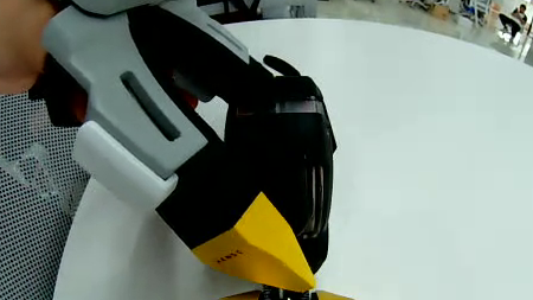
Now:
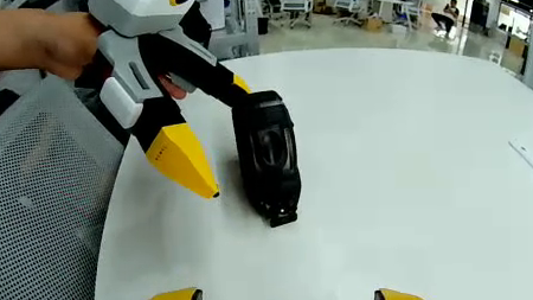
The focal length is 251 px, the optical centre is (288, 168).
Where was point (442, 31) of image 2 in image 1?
[507, 34]
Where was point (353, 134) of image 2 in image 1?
[417, 154]
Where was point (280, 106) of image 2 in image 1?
[313, 112]
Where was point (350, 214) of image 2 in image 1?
[385, 293]
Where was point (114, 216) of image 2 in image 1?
[84, 212]
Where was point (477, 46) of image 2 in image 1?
out of view
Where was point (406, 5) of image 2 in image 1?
out of view
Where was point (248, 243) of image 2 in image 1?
out of view
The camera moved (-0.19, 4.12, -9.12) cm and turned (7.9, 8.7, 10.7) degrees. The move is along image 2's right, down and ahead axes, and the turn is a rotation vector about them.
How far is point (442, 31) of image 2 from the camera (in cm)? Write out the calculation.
Same point in image 1: (507, 34)
Lens distortion: too large to triangulate
Depth ≈ 387.7 cm
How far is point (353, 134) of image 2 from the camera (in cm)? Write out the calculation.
Same point in image 1: (417, 154)
Lens distortion: too large to triangulate
Depth ≈ 30.7 cm
